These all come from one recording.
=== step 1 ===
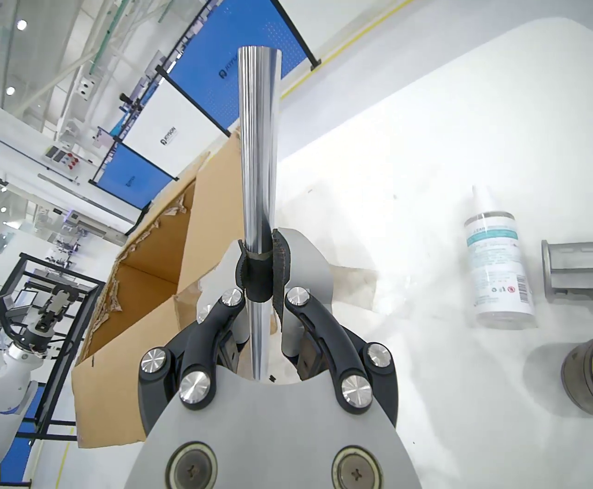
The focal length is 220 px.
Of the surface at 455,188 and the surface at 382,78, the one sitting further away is the surface at 382,78.
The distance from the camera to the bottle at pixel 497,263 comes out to 0.16 metres.
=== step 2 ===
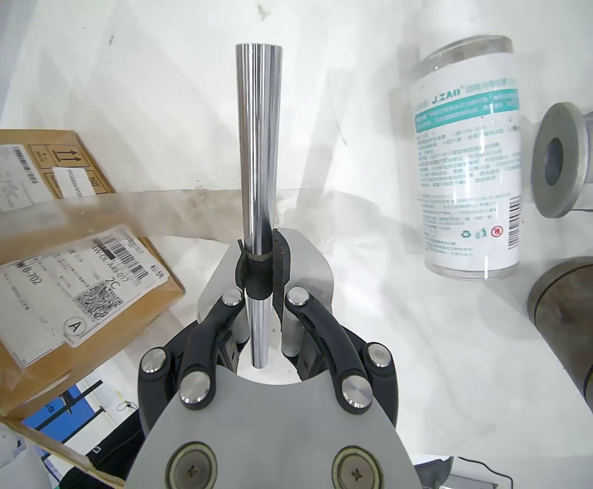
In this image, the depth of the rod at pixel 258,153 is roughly 0.09 metres.
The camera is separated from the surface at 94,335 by 0.17 metres.
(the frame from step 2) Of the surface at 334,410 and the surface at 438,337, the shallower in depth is the surface at 334,410.
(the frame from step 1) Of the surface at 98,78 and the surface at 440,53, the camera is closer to the surface at 440,53.
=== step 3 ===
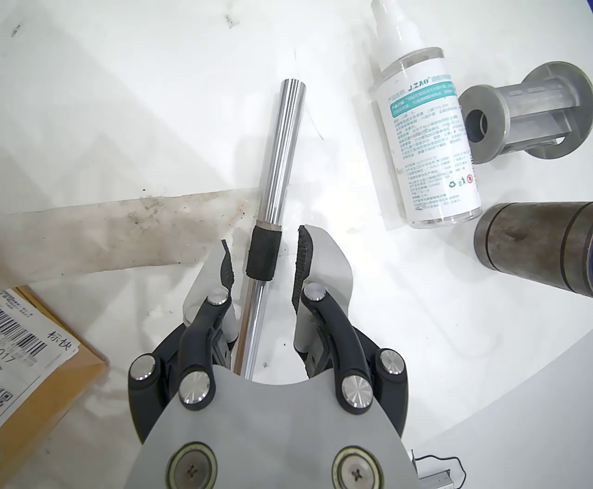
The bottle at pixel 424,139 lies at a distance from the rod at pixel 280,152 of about 0.08 metres.
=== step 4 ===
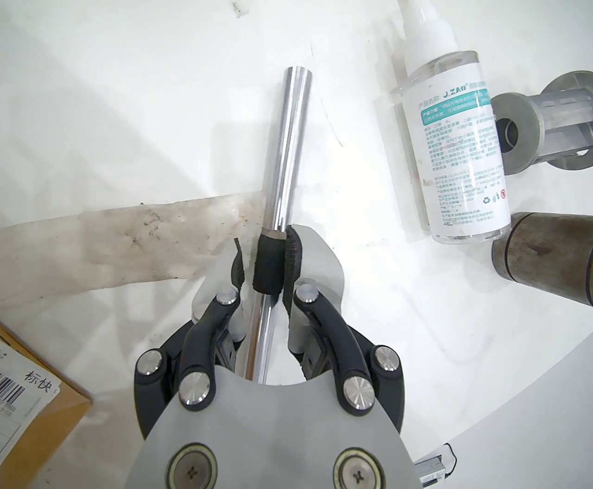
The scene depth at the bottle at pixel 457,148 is 0.10 metres.
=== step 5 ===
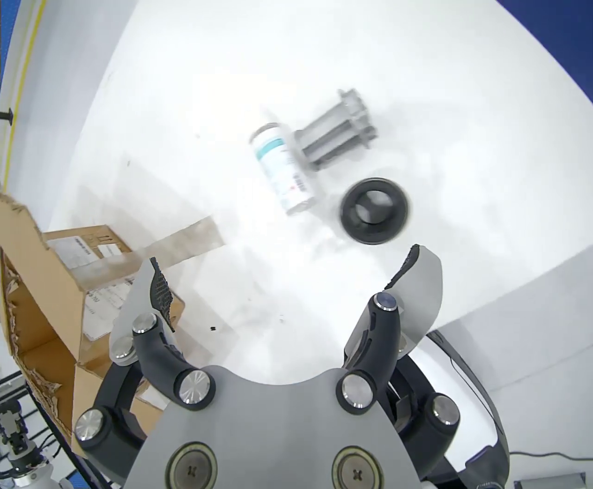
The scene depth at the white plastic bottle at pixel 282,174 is 0.23 metres.
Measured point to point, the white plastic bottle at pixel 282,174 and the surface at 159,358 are 0.19 metres apart.
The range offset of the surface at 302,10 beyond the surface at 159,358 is 0.16 metres.
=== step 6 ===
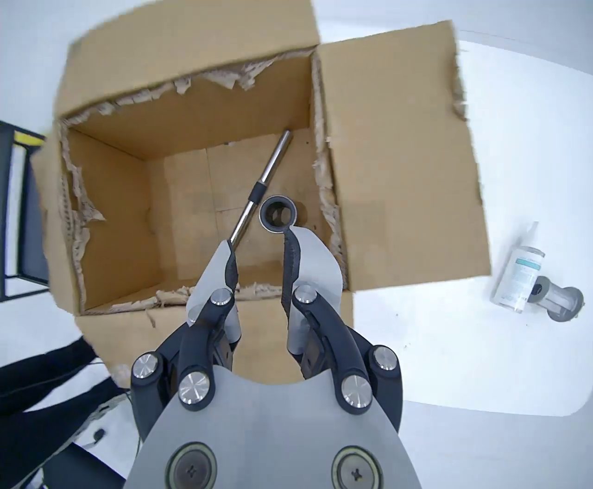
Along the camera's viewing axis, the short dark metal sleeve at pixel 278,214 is 0.33 metres out.
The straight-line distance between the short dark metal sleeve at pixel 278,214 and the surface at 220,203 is 0.11 metres.
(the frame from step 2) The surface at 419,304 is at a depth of 0.14 metres.
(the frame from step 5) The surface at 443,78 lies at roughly 0.19 metres from the camera.
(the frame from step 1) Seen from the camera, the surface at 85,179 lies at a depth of 3.70 metres.
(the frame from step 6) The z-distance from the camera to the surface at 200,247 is 0.39 metres.
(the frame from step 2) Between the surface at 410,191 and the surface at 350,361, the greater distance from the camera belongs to the surface at 410,191.
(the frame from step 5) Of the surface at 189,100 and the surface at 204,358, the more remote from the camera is the surface at 204,358.
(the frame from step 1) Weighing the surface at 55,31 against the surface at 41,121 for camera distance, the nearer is the surface at 55,31.
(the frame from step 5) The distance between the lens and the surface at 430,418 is 0.07 metres.
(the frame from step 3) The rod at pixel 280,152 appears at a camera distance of 0.14 metres.
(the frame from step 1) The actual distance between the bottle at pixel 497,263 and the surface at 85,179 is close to 5.09 metres.
